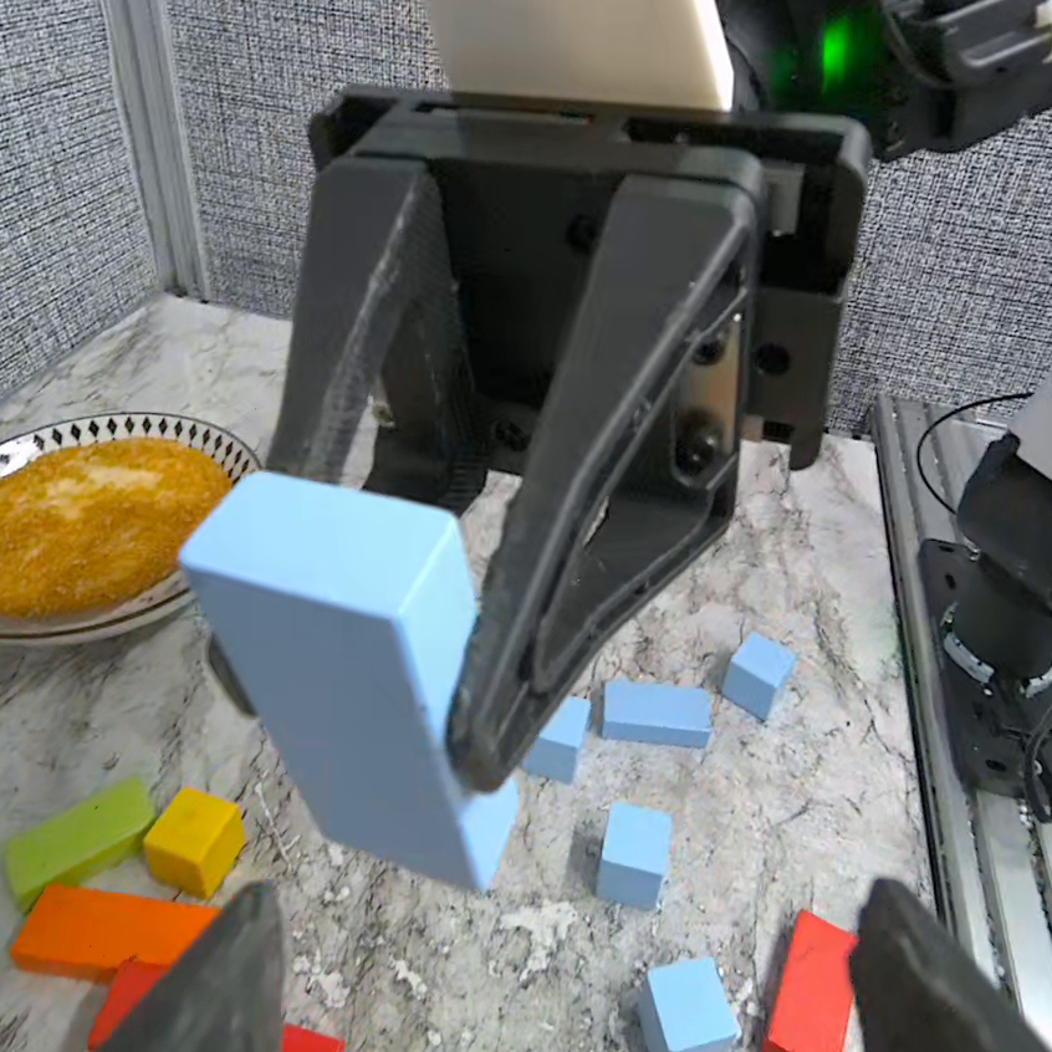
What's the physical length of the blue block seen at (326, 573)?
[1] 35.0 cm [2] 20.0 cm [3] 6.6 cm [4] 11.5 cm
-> [3]
